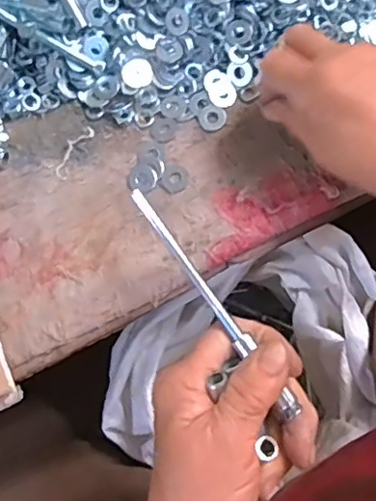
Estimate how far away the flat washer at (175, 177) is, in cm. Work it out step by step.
Edges: (172, 163), (172, 194)
Real size ≈ 2.0 cm
Apparent size = 194 - 163 = 31 px
Focal length ≈ 570 px
Depth = focal length * real size / apparent size = 570 * 2.0 / 31 = 36.8 cm
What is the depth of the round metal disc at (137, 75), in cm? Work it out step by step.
Edges: (121, 73), (153, 73)
Real size ≈ 2.3 cm
Apparent size = 153 - 121 = 32 px
Depth = focal length * real size / apparent size = 570 * 2.3 / 32 = 41.0 cm
